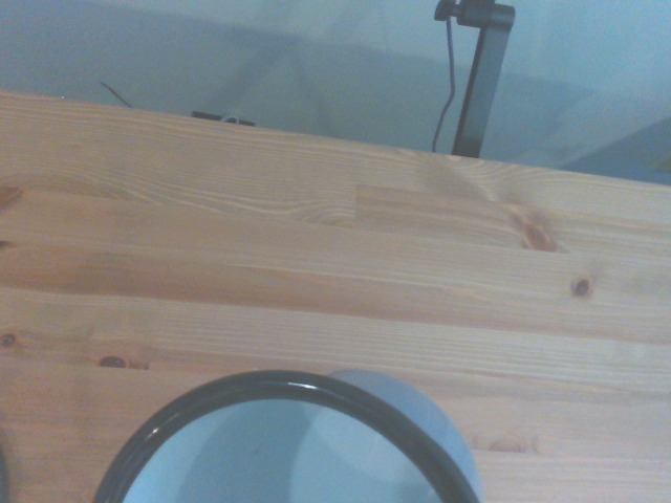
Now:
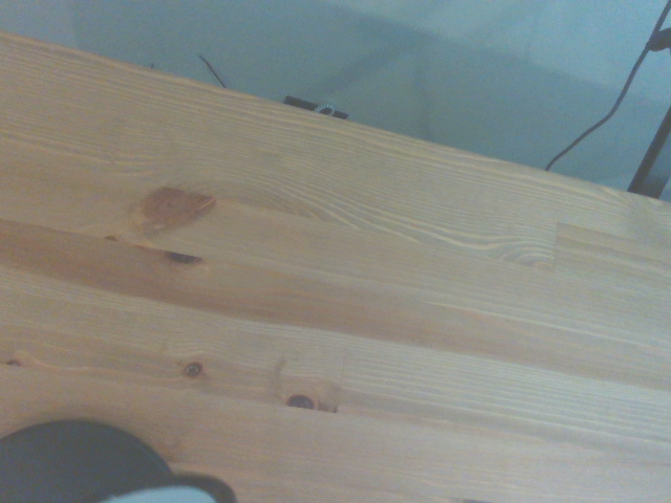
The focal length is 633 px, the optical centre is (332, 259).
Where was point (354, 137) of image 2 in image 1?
[156, 125]
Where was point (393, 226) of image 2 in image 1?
[197, 200]
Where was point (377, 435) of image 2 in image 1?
[187, 385]
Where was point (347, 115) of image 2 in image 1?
[252, 123]
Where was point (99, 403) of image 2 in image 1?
out of view
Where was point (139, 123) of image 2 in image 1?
out of view
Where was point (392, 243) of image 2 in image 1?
[197, 215]
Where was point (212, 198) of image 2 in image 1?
[18, 189]
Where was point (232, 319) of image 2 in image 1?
[42, 294]
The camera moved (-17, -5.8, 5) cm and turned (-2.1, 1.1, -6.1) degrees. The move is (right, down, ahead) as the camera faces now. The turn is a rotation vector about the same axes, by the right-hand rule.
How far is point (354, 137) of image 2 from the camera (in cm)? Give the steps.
In image 1: (156, 125)
Lens distortion: small
Without the rotation = (156, 125) rotated by (2.1, -1.1, 6.1) degrees = (158, 81)
Parallax in x = 158 - 354 = -196 px
Pixels from centre = 158 - 332 = -174 px
Depth = (focal length · move right - pixels from centre · move ahead) / parallax = (633 · (-17) - (-174) · 5) / (-196) = (-10761 - (-870)) / (-196) = -9891 / (-196) = 50.5 cm
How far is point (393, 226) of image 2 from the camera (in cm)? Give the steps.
In image 1: (197, 200)
Lens distortion: small
Without the rotation = (197, 200) rotated by (2.1, -1.1, 6.1) degrees = (192, 161)
Parallax in x = 192 - 393 = -201 px
Pixels from centre = 192 - 332 = -140 px
Depth = (focal length · move right - pixels from centre · move ahead) / parallax = (633 · (-17) - (-140) · 5) / (-201) = (-10761 - (-700)) / (-201) = -10061 / (-201) = 50.1 cm
